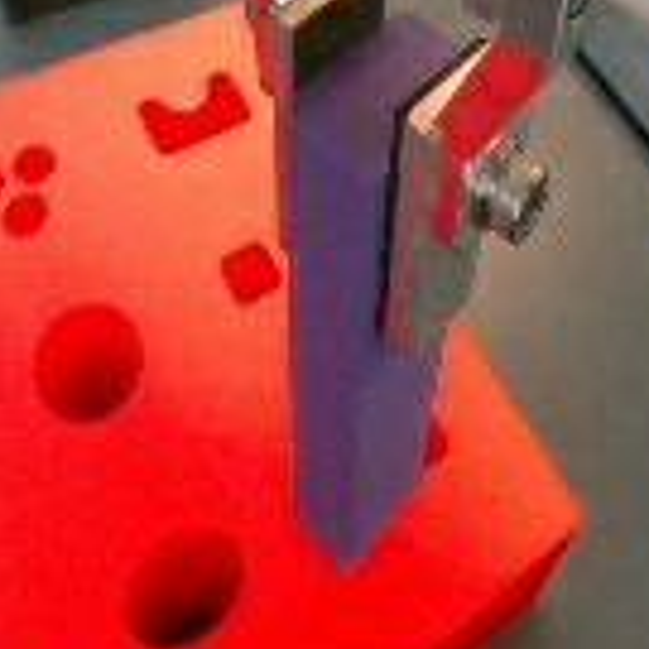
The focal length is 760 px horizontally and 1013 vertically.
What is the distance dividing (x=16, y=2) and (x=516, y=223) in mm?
363

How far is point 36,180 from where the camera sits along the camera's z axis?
29.4 centimetres

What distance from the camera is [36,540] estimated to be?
215 millimetres

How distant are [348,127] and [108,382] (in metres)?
0.175

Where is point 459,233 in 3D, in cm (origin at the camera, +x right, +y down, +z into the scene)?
(2.0, -1.0, 11.5)

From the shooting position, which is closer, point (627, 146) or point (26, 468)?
point (26, 468)

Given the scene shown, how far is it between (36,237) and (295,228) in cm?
16.2

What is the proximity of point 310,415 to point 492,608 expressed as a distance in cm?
10.5

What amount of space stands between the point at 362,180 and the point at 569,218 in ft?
0.952

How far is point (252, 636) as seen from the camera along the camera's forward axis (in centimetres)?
20.9

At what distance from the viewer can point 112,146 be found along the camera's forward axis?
29.5 cm

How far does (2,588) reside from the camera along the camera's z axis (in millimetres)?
207

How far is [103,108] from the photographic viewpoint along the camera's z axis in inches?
12.01

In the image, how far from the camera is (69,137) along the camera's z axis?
0.966ft

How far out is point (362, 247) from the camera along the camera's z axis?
12.8cm

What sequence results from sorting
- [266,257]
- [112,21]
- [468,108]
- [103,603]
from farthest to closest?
[112,21]
[266,257]
[103,603]
[468,108]

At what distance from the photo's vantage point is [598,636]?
0.908 ft

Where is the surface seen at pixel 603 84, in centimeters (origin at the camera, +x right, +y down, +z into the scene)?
(16.0, -10.3, 44.2)

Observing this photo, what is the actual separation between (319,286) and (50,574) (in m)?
0.119

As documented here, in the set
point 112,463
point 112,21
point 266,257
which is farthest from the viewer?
point 112,21

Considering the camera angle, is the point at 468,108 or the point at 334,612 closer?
the point at 468,108

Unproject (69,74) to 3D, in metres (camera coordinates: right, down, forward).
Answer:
(-0.103, -0.076, 0.312)

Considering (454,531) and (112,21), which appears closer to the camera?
(454,531)
